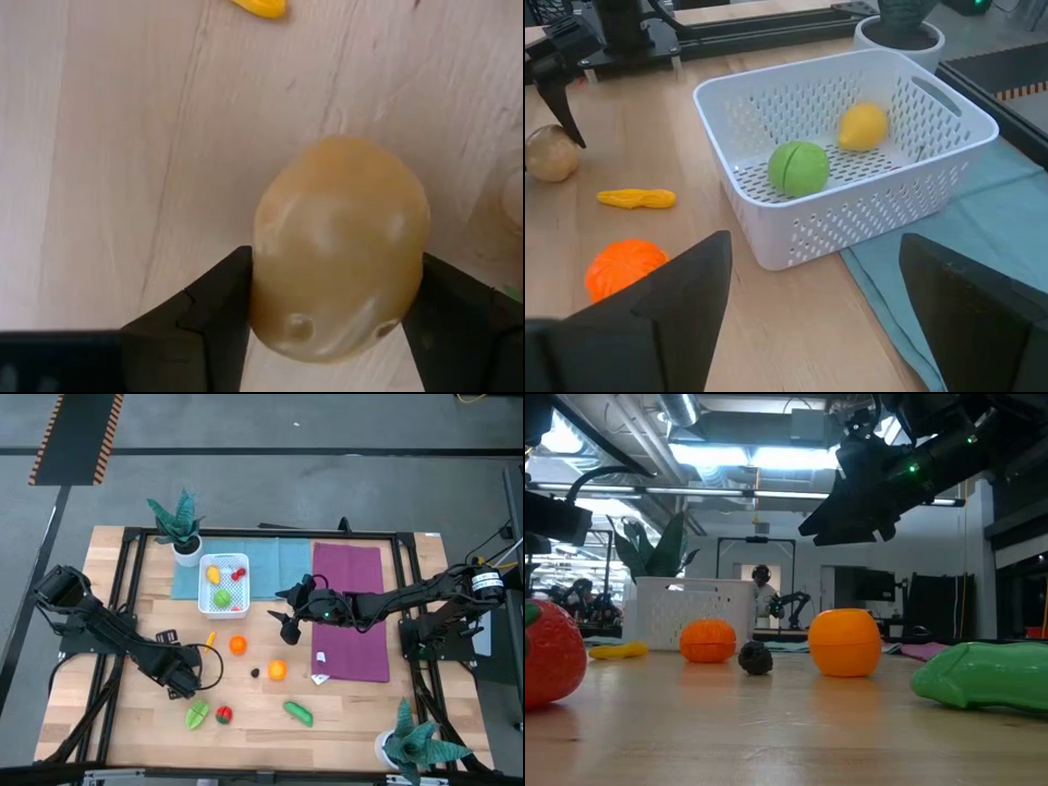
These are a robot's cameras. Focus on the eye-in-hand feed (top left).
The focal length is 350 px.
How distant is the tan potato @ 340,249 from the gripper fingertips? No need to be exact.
4 centimetres
